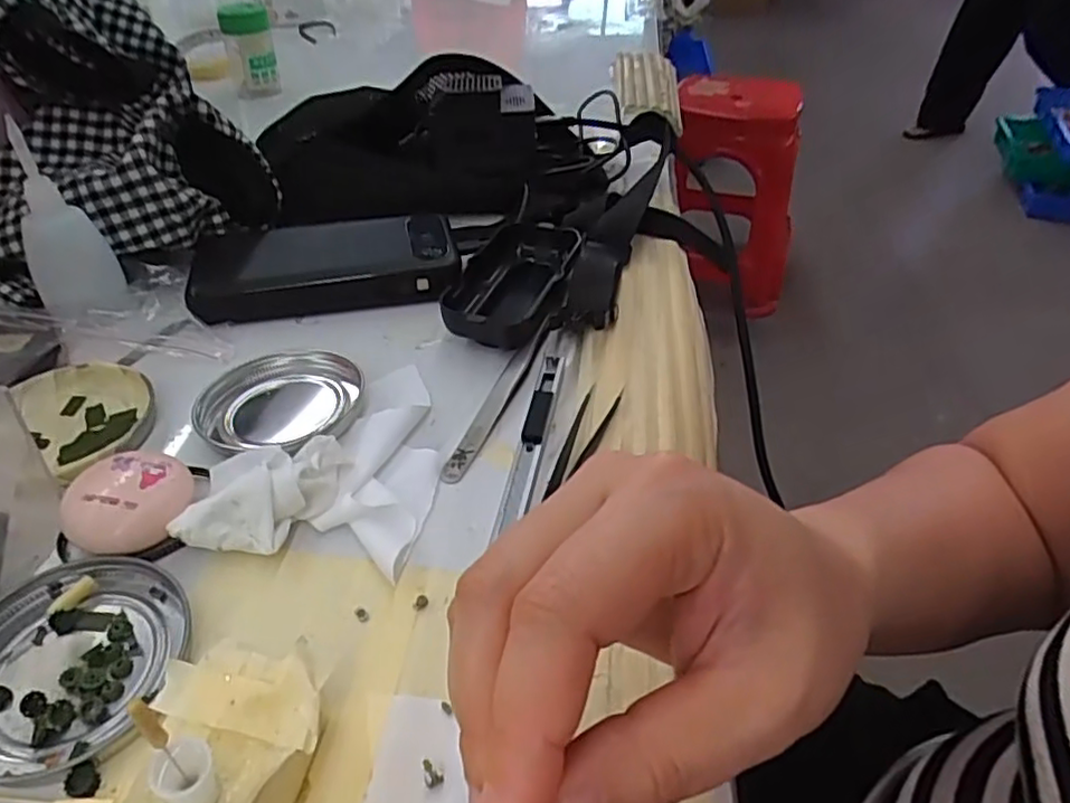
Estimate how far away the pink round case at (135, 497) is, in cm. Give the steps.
Opposite edges: (60, 501), (193, 501)
Real size: about 5.3 cm
Size in pixels = 193 - 60 = 133 px
Focal length: about 700 px
Depth = focal length * real size / size in pixels = 700 * 5.3 / 133 = 27.9 cm
